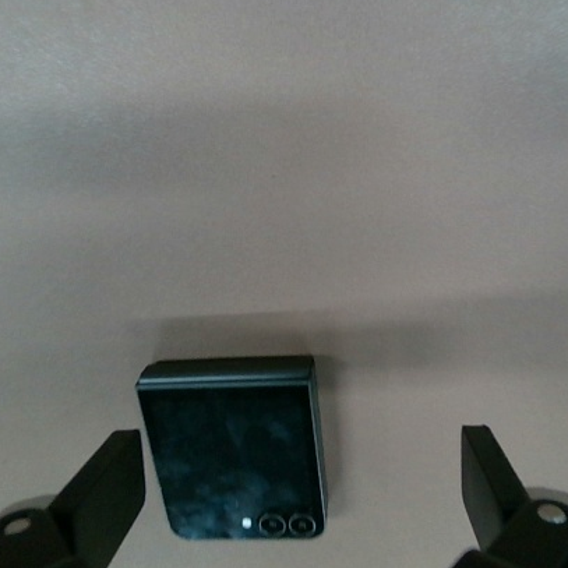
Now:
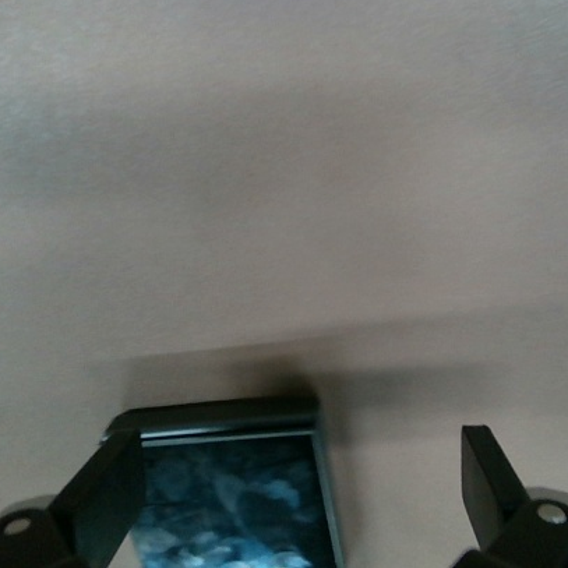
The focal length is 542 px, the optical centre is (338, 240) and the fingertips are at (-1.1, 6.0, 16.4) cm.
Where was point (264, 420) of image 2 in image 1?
[269, 372]
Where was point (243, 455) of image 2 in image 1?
[250, 399]
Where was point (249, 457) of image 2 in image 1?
[255, 400]
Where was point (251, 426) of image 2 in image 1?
[258, 376]
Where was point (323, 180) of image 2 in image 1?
[328, 183]
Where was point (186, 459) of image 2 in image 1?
[204, 400]
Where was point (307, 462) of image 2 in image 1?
[302, 408]
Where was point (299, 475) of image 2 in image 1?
[294, 418]
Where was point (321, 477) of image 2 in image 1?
[314, 421]
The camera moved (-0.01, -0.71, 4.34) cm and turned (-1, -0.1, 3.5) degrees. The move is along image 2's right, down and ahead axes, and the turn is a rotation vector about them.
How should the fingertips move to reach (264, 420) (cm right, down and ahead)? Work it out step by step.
In image 1: (269, 372)
Lens distortion: small
Without the rotation = (269, 372) rotated by (1, 0.1, -3.5) degrees = (278, 366)
Parallax in y = 366 - 420 = -54 px
Pixels from centre = 366 - 240 = 126 px
Depth = (focal length × move down - pixels from centre × move ahead) / parallax = (542 × (-0.71) - 126 × 4.34) / (-54) = (-384.82 - 546.84) / (-54) = -931.66 / (-54) = 17.3 cm
Right of the camera = (x - centre x) × depth / focal length = (264 - 338) × 17.3 / 542 = -2.4 cm
Down from the camera = (y - centre y) × depth / focal length = (420 - 240) × 17.3 / 542 = 5.7 cm
From the fingertips = (right, down, depth) - fingertips = (-2.4, 5.7, 17.3) - (-1.1, 6.0, 16.4) = (-1.3, -0.3, 0.9) cm
Would the fingertips close on that exact spot? maybe
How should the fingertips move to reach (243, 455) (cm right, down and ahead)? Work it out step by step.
In image 1: (250, 399)
Lens distortion: small
Without the rotation = (250, 399) rotated by (1, 0.1, -3.5) degrees = (261, 394)
Parallax in y = 394 - 455 = -61 px
Pixels from centre = 394 - 240 = 154 px
Depth = (focal length × move down - pixels from centre × move ahead) / parallax = (542 × (-0.71) - 154 × 4.34) / (-61) = (-384.82 - 668.36) / (-61) = -1053.18 / (-61) = 17.3 cm
Right of the camera = (x - centre x) × depth / focal length = (243 - 338) × 17.3 / 542 = -3.0 cm
Down from the camera = (y - centre y) × depth / focal length = (455 - 240) × 17.3 / 542 = 6.9 cm
From the fingertips = (right, down, depth) - fingertips = (-3.0, 6.9, 17.3) - (-1.1, 6.0, 16.4) = (-1.9, 0.9, 0.9) cm
Would the fingertips close on that exact spot? maybe
